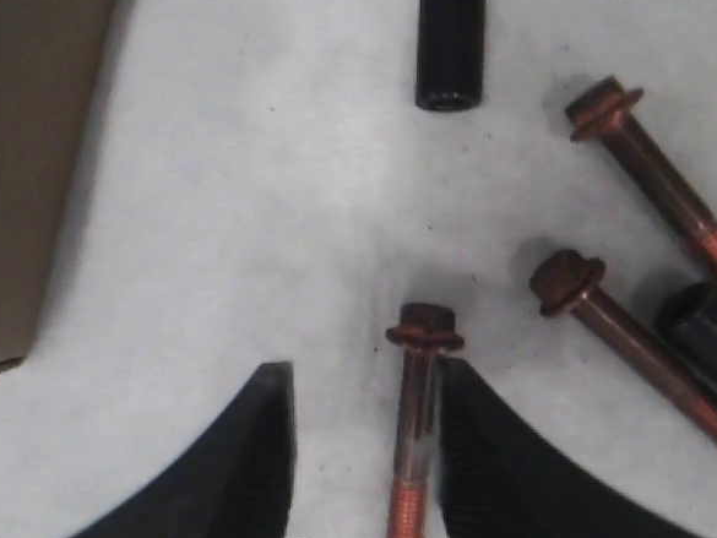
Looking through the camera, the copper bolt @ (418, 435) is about 16.5 centimetres away.
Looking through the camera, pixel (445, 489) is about 10.6 centimetres away.
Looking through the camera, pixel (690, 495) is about 16.5 centimetres away.
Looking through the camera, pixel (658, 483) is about 16.6 centimetres away.
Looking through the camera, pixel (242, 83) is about 18.0 centimetres away.
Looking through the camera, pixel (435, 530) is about 17.1 centimetres away.
